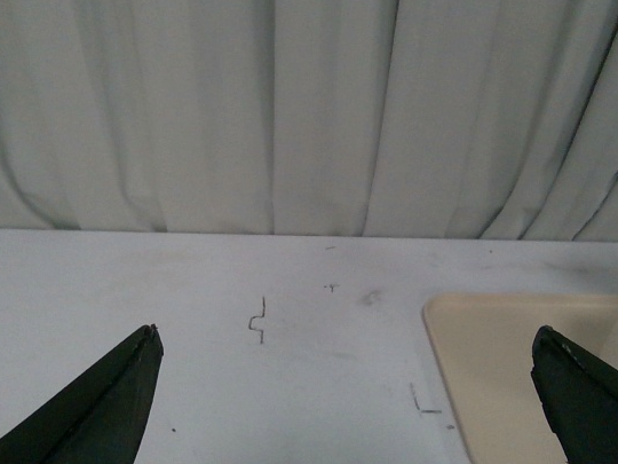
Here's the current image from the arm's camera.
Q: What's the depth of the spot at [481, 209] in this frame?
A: 59.6 cm
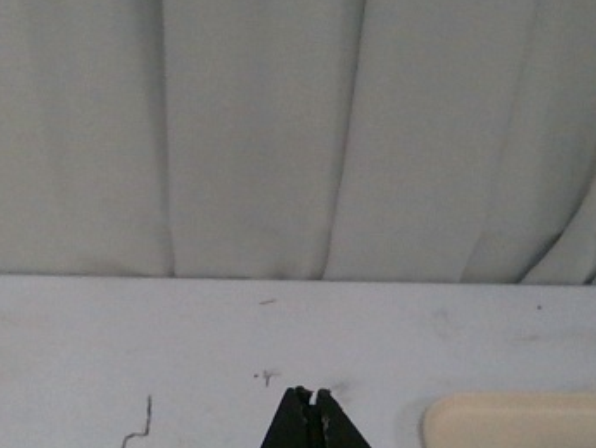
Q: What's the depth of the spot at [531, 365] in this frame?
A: 49.6 cm
